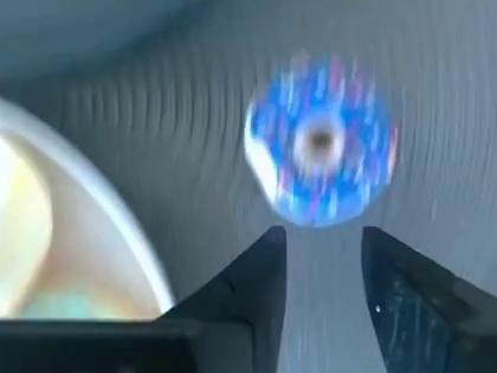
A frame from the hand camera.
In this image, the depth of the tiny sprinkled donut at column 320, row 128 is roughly 0.125 m.
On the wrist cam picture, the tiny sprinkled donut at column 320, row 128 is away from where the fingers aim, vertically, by 0.030 m up.
